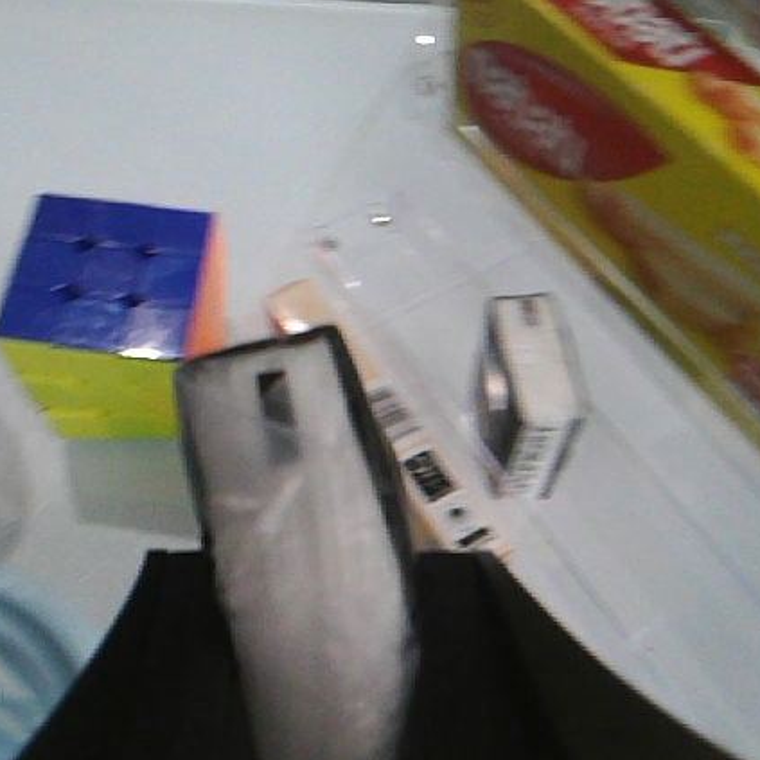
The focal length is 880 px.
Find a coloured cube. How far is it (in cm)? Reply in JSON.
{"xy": [115, 293], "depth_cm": 40.0}
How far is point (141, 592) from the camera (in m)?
0.106
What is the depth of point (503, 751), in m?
0.082
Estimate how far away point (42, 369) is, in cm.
40.4
